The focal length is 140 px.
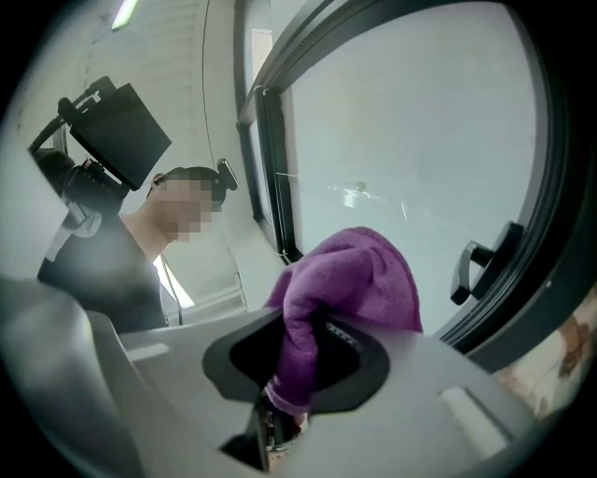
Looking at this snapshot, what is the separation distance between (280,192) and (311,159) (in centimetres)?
23.6

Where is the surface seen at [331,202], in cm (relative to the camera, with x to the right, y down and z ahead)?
(10.7, -11.8, 45.7)

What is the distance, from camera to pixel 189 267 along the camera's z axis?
1.514m

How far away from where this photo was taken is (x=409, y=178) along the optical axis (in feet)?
0.740

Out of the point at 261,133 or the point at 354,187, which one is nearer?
the point at 354,187

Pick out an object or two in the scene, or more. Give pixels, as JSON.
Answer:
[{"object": "cloth", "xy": [350, 280]}, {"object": "handle", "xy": [480, 257]}]

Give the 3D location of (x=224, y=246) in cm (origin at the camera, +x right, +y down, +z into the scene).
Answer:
(-94.5, 10.9, 164.5)

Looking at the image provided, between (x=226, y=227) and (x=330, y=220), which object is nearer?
(x=330, y=220)

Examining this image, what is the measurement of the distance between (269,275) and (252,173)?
112.0 cm

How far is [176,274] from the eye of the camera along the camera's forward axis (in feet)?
4.747

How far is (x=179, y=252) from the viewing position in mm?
1378

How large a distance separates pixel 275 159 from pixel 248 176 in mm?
948

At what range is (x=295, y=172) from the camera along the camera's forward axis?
59.4 centimetres

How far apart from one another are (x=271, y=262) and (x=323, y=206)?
0.558 m

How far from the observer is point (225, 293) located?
1953 mm

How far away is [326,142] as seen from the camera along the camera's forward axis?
0.386 meters

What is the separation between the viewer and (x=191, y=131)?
93.3 centimetres

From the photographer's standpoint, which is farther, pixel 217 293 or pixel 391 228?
pixel 217 293
